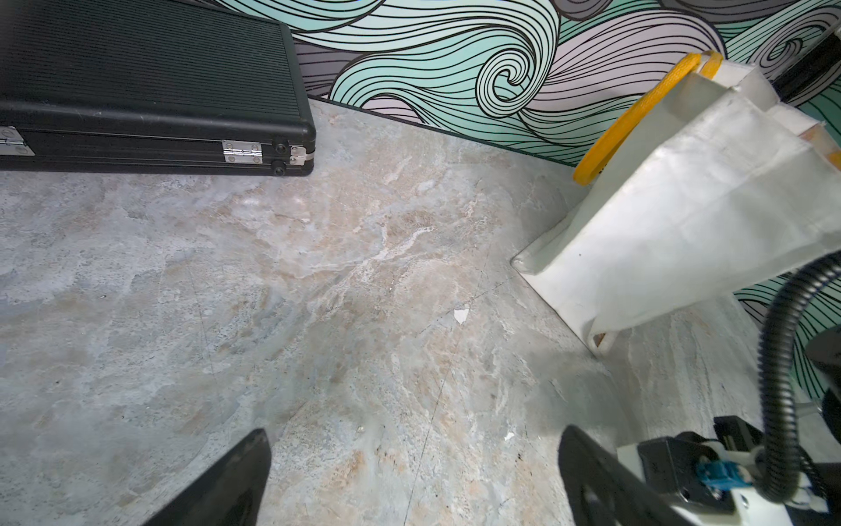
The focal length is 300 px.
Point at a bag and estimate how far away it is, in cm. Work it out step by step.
Position in the image: (711, 205)
Edges: (639, 121), (713, 296)
Size in pixels = √((713 - 639)² + (296 - 121)²) = 190 px
Actual size ≈ 16.0 cm
Distance = focal length × actual size / size in pixels = 300 × 16.0 / 190 = 25.3 cm
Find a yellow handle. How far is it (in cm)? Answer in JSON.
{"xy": [609, 143], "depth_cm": 30.9}
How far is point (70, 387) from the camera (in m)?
0.191
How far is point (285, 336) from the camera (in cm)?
24.7
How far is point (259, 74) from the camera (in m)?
0.318
